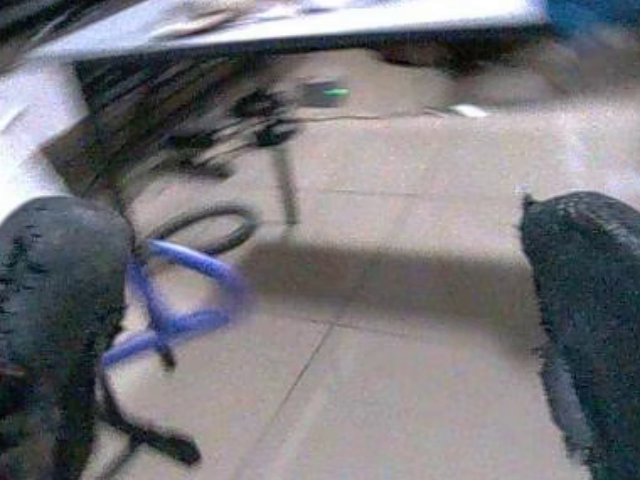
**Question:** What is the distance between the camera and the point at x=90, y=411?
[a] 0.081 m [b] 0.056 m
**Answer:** [a] 0.081 m

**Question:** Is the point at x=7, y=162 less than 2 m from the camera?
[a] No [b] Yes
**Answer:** [b] Yes

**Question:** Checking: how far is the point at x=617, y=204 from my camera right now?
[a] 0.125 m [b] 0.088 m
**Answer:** [b] 0.088 m

